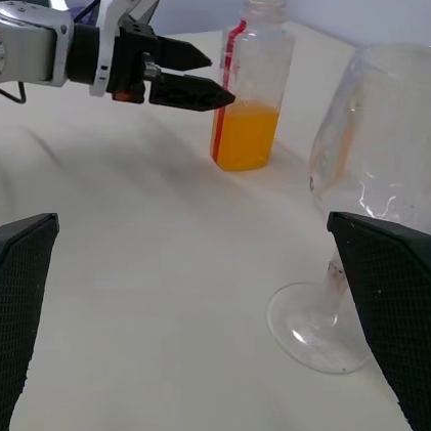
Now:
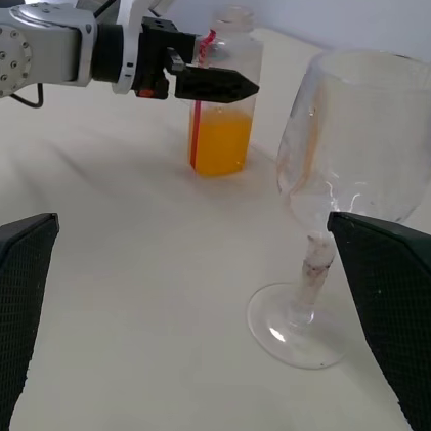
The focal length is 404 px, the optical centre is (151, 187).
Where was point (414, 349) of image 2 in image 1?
on the gripper
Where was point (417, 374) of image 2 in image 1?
on the gripper
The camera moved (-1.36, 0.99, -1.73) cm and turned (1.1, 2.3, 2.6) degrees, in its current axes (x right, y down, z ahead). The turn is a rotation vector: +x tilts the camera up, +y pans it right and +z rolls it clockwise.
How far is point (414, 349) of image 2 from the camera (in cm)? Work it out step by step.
Match in image 1: it moves with the camera, so can't triangulate
Estimated depth ≈ 7.1 cm
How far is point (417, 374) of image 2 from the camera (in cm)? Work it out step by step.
Match in image 1: it moves with the camera, so can't triangulate
Estimated depth ≈ 7.0 cm
